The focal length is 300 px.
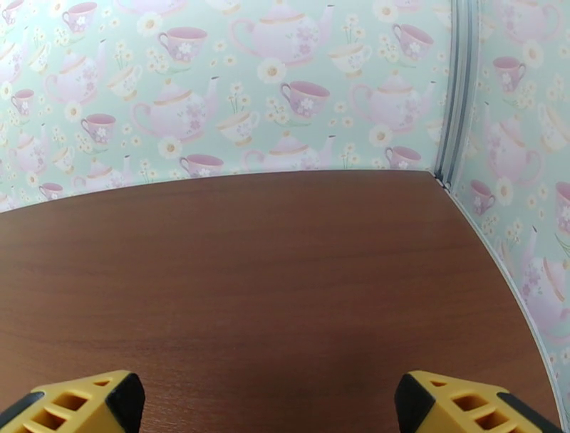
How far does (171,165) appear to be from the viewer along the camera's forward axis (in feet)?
1.449

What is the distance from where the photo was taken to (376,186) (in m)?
0.378

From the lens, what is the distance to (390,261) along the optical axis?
0.275m

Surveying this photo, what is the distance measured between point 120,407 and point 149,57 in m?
0.422

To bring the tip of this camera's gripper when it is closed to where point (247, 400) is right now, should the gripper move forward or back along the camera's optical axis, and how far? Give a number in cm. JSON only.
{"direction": "forward", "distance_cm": 9.1}

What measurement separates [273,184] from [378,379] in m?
0.275

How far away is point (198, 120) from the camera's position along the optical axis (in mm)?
401

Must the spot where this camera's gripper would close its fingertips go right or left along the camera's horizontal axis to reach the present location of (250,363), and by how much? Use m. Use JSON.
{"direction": "left", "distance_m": 0.022}

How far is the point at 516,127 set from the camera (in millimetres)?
265

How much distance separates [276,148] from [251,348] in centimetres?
30.9

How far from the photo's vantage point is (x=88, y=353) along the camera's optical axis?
202 millimetres

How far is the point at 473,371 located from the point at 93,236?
0.426 m

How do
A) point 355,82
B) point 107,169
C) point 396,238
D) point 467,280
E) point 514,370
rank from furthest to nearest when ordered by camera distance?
point 107,169, point 355,82, point 396,238, point 467,280, point 514,370

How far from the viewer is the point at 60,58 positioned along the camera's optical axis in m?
0.299

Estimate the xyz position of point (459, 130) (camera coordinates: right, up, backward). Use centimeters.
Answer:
(28.7, 16.9, -38.4)

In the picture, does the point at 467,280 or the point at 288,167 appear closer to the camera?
the point at 467,280

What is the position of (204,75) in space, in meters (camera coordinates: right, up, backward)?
(-0.102, 0.223, -0.360)

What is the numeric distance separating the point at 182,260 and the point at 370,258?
18.2 cm

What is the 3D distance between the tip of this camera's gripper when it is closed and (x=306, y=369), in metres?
0.118

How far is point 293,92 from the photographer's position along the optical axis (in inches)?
15.09

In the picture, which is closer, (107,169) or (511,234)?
(511,234)

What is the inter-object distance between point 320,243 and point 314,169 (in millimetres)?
195

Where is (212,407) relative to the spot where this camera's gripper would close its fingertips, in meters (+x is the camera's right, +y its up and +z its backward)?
(-0.047, -0.066, -0.086)

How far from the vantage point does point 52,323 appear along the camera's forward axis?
0.222 m

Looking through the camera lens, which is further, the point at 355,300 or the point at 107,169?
the point at 107,169

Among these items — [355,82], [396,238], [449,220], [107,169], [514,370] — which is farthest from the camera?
[107,169]

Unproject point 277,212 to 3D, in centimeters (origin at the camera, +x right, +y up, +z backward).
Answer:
(-0.1, 2.8, -34.1)
